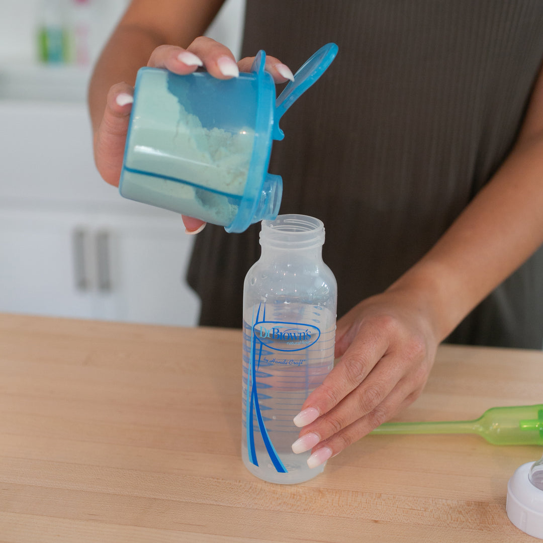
Compute the real length of the blue formula dispenser.
[A] 9 inches [B] 15 inches [C] 6 inches [D] 25 inches
Answer: [C]
how wide is the blue formula dispenser, more than 3 inches?
[A] Yes [B] No
Answer: [A]
Would the clear baby bottle at <285, 343> make it through a 1 inch-wide passage?
[A] No [B] Yes
Answer: [A]
Sanity check: how long is the clear baby bottle at <285, 343> really?
[A] 13 inches [B] 7 inches
Answer: [B]
